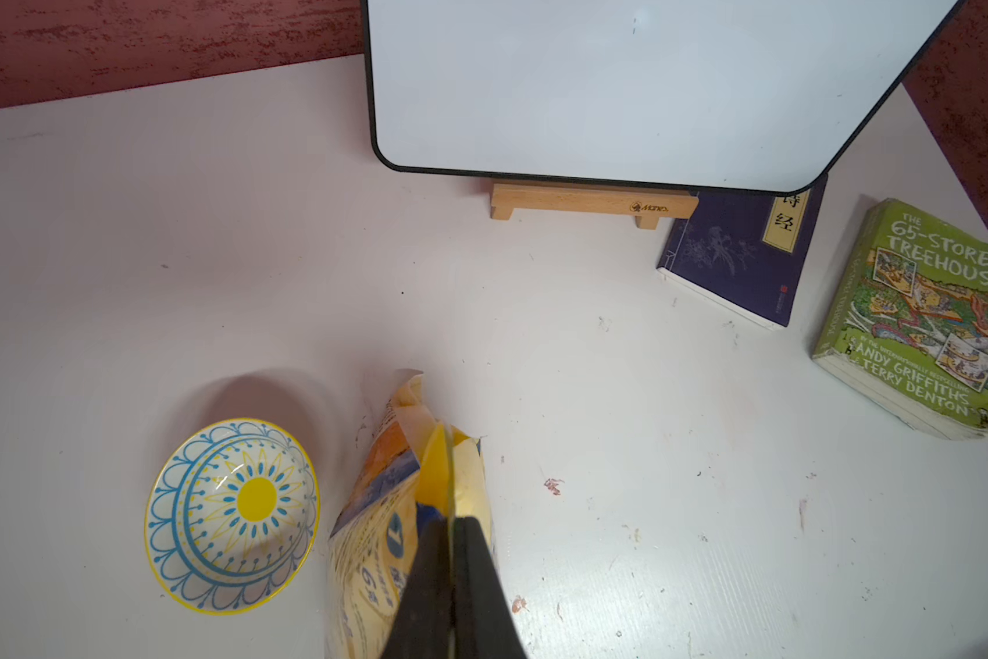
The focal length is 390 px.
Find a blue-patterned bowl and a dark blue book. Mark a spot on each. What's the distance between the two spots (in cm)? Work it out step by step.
Blue-patterned bowl: at (232, 509), depth ≈ 31.9 cm
Dark blue book: at (737, 250), depth ≈ 40.7 cm
Difference across the image ≈ 51.9 cm
Depth difference = 40.7 - 31.9 = 8.8 cm
Straight-line distance = sqrt(difference across the image^2 + depth difference^2) = sqrt(51.9^2 + 8.8^2) = 52.6 cm
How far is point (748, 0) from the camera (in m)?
0.270
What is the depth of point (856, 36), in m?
0.285
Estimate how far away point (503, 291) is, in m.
0.390
